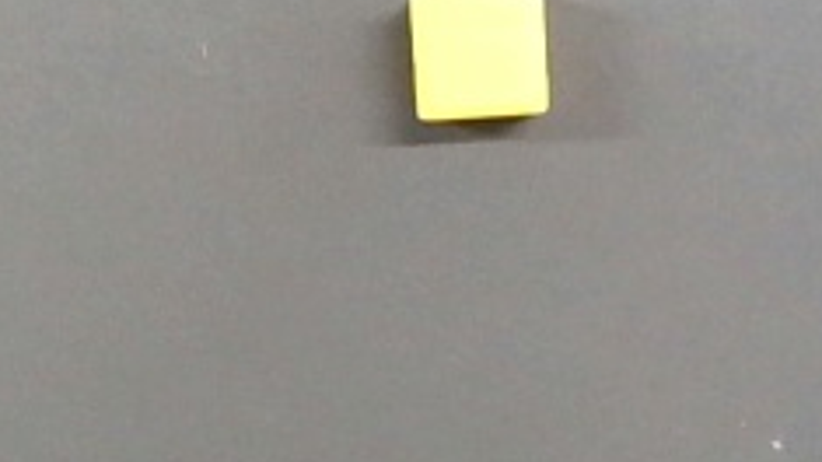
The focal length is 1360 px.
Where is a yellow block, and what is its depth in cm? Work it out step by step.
Position in the image: (480, 33)
Endpoints: (415, 55), (544, 48)
Span in pixels = sqrt((544 - 415)**2 + (55 - 48)**2) = 129 px
True span ~ 4.9 cm
Depth = focal length * true span / span in pixels = 1360 * 4.9 / 129 = 51.7 cm
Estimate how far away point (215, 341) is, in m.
0.58
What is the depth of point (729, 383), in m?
0.58
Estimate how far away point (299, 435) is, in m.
0.59
